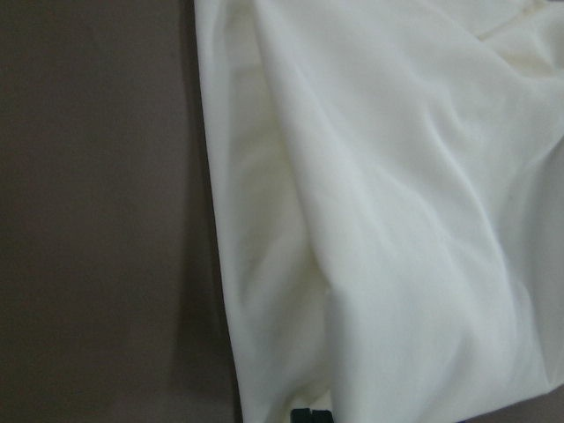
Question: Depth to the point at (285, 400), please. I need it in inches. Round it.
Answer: 7

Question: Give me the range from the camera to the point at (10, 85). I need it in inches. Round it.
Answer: 6

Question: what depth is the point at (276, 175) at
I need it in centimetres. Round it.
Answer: 20

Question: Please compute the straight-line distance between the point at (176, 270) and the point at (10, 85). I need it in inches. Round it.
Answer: 4

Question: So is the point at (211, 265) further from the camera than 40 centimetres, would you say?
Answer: No.

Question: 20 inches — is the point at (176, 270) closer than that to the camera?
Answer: Yes.

